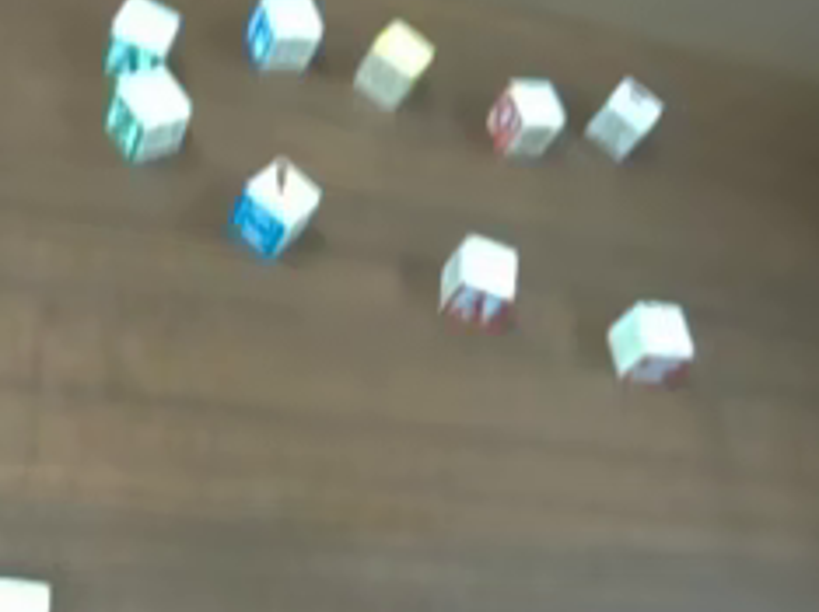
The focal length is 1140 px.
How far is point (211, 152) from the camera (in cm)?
60.2
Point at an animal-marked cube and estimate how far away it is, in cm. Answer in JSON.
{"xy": [278, 201], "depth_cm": 56.0}
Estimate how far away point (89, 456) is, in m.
0.494
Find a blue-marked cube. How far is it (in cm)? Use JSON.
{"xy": [285, 22], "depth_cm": 62.5}
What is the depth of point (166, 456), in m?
0.506
